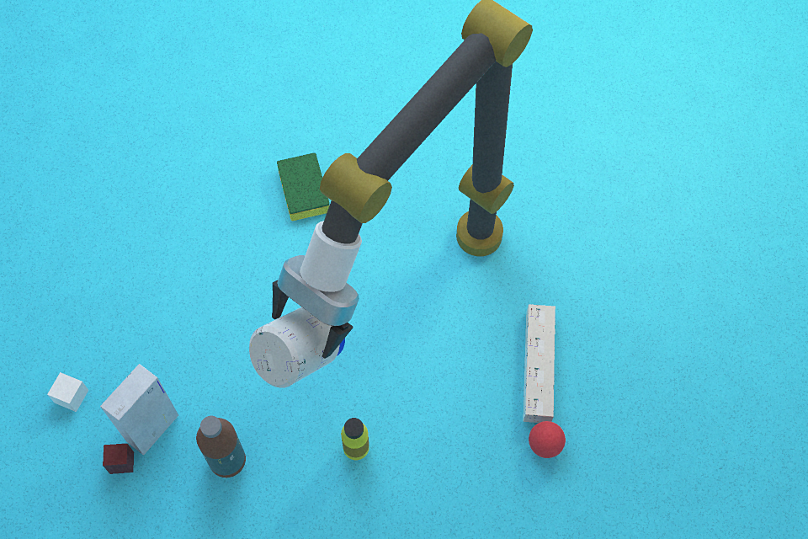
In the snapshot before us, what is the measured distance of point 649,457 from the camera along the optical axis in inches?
68.88

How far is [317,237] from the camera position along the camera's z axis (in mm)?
1384

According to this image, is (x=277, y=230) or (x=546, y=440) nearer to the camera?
(x=546, y=440)

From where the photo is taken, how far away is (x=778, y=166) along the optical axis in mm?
1996

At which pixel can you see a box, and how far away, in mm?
(140,409), 1632 mm

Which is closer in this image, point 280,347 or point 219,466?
point 280,347

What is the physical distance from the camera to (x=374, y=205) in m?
1.356

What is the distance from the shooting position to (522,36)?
136.5 cm

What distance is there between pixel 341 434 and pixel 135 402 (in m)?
0.318

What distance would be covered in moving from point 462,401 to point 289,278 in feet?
1.581

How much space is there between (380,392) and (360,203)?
1.795 ft

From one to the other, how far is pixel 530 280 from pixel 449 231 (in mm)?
170

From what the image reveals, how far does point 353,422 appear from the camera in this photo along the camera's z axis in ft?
5.454

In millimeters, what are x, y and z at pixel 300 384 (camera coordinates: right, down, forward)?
(-172, 192, 1802)

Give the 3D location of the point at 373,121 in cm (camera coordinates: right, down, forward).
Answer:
(-5.8, -27.8, 203.5)

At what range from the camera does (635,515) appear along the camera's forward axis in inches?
67.23

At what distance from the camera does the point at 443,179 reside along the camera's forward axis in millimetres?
1979

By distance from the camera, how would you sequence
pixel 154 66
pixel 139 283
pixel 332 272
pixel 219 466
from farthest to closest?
pixel 154 66 → pixel 139 283 → pixel 219 466 → pixel 332 272
